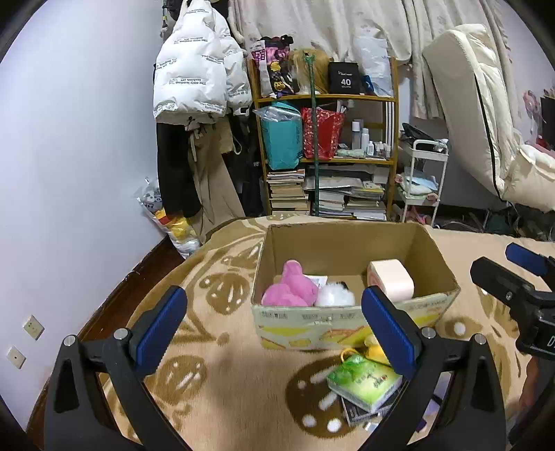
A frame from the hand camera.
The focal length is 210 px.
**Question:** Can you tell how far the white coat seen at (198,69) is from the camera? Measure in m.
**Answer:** around 0.577 metres

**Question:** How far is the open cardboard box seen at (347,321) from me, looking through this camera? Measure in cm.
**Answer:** around 19.8 centimetres

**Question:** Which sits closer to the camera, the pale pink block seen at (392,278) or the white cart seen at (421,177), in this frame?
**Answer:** the pale pink block

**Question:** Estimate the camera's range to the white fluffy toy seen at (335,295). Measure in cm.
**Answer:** around 27.4 centimetres

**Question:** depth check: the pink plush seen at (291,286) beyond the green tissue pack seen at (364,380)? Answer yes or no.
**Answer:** yes

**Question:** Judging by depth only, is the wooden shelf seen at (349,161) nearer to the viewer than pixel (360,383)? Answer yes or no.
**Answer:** no

